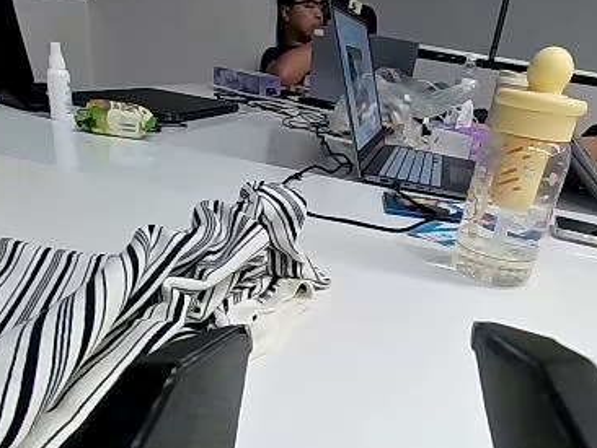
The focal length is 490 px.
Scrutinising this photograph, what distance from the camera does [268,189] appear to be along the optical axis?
0.367m

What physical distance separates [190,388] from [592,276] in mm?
539

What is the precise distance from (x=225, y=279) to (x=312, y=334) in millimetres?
68

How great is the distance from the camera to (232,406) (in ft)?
0.306

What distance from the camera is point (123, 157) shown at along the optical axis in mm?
712

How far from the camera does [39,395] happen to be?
226mm

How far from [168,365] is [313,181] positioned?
0.657 meters

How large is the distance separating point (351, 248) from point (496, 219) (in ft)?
0.468

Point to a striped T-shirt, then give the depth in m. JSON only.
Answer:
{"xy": [30, 326], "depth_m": 0.281}

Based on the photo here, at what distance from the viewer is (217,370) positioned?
86 mm

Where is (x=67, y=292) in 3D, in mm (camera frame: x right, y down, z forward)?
(-149, 47, 346)

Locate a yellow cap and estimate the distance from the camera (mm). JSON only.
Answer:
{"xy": [535, 114], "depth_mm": 392}

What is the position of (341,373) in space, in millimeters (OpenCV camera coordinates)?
(25, 90, 290)

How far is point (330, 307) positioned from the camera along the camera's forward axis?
1.219 feet

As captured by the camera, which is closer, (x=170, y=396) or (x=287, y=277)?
(x=170, y=396)

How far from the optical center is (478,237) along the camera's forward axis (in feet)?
1.430

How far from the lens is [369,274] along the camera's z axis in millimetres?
441

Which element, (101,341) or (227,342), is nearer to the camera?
(227,342)
